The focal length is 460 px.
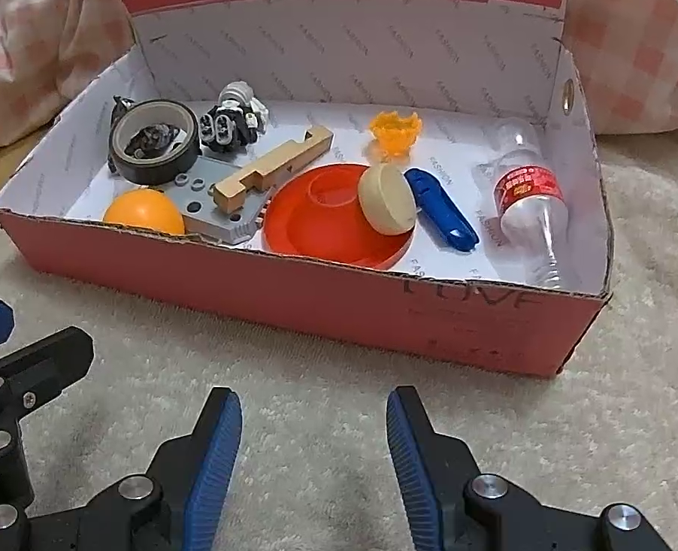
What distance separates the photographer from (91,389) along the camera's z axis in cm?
17.6

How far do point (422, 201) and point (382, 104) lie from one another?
97 millimetres

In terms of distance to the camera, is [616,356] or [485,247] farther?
[485,247]

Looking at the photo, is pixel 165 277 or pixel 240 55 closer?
pixel 165 277

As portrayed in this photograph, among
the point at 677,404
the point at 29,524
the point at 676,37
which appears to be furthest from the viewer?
the point at 676,37

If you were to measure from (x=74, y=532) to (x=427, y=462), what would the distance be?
0.230 feet

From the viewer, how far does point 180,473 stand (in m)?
0.082

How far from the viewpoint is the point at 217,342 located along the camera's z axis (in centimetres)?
18.7

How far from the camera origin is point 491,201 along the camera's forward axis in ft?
0.706

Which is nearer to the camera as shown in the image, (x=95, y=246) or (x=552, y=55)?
(x=95, y=246)

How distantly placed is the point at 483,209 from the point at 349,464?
132 millimetres

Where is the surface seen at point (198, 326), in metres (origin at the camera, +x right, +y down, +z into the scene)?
(-0.061, 0.022, 0.192)

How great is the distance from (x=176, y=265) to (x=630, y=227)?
0.215m

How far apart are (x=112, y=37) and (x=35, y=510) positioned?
1.010ft

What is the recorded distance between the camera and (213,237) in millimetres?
216

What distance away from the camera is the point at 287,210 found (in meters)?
0.218

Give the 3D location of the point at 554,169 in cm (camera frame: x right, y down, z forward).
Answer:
(11.3, -5.6, 22.0)

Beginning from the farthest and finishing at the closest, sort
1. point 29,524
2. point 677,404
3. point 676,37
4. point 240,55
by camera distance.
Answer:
1. point 240,55
2. point 676,37
3. point 677,404
4. point 29,524

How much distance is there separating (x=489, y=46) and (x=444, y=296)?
0.163 metres

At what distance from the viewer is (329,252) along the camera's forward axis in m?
0.203

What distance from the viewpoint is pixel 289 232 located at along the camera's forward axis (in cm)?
21.2

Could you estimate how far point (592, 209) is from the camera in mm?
151

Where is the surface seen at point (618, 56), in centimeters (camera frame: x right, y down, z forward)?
(15.5, -12.0, 20.0)
